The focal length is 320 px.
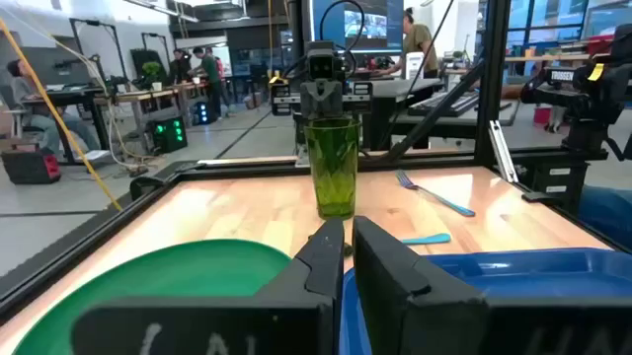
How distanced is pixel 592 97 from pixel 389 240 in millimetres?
856

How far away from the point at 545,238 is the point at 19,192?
4539 millimetres

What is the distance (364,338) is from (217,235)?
0.310 meters

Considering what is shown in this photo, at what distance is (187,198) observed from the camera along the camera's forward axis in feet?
2.232

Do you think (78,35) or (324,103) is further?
(78,35)

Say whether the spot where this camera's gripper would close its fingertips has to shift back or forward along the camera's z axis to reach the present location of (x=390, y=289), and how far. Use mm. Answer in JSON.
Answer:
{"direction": "back", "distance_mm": 41}

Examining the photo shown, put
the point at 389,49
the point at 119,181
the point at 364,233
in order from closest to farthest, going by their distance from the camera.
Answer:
the point at 364,233, the point at 389,49, the point at 119,181

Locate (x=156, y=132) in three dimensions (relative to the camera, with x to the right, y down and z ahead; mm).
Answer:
(-2297, -678, 4504)

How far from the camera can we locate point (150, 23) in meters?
5.387

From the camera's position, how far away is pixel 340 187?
51.0 centimetres

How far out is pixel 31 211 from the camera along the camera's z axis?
2.842 metres

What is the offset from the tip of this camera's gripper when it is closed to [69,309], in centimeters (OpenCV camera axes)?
(-27.5, 11.8, 22.6)

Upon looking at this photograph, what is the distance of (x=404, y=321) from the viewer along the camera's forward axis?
0.060m

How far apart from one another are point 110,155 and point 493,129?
4691mm

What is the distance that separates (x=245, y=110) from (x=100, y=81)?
2370mm

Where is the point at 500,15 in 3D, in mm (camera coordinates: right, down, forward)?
(370, -337, 645)

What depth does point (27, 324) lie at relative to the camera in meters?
0.355

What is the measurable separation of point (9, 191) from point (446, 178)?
4.454m

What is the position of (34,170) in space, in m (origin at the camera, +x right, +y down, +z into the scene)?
(-3.187, -0.116, 3.538)

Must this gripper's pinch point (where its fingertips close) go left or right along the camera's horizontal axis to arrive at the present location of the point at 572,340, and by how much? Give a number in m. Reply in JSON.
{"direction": "right", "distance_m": 0.018}

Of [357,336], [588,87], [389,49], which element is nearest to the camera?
[357,336]

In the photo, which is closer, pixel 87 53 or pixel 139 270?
pixel 139 270

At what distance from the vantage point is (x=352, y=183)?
0.522 meters

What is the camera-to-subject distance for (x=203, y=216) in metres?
0.593

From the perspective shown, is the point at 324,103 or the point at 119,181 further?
the point at 119,181

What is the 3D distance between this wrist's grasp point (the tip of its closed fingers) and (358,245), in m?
0.017

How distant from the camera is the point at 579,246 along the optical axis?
1.398ft
